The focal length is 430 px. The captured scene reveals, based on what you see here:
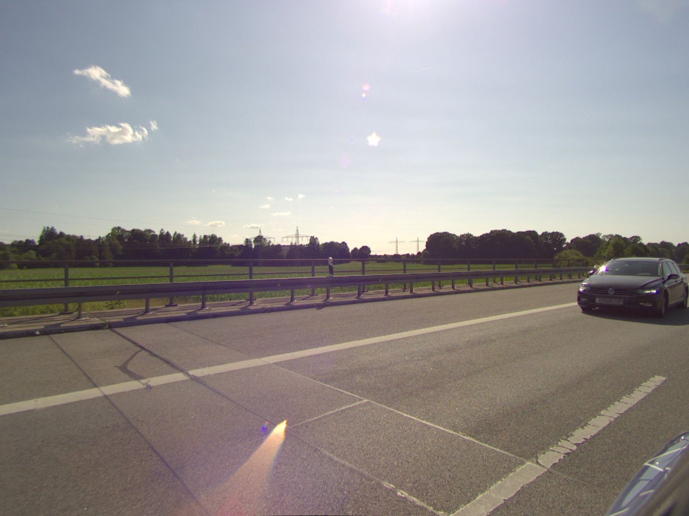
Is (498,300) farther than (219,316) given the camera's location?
Yes

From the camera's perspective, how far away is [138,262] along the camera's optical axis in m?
9.85

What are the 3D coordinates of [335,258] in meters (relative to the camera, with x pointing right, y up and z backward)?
(-0.30, -0.02, -14.23)

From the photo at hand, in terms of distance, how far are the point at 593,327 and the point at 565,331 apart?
0.90m

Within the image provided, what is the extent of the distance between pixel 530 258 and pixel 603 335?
16772mm

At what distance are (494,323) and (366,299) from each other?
13.5 ft

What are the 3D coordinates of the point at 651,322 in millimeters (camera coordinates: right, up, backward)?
(6696, -1357, -9869)

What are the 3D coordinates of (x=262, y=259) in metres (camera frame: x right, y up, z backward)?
(-2.39, -0.03, -12.20)

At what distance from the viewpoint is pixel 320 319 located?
926cm

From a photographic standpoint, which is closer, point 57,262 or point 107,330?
point 107,330

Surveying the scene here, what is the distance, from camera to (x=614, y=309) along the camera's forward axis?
12.0 m

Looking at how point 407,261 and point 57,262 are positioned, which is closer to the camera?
point 57,262

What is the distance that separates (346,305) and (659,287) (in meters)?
7.56

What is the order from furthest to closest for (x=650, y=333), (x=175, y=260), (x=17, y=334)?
(x=175, y=260)
(x=650, y=333)
(x=17, y=334)

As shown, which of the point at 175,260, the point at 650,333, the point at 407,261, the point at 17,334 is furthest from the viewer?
the point at 407,261

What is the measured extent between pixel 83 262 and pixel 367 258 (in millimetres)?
9045

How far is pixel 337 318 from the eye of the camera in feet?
30.9

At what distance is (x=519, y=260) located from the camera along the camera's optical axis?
23102 mm

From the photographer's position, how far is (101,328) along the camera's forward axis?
25.0 feet

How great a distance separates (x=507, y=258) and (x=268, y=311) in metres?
15.6

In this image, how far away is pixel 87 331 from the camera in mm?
7395

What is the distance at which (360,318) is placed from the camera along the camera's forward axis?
950 cm

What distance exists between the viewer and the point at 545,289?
1834 centimetres
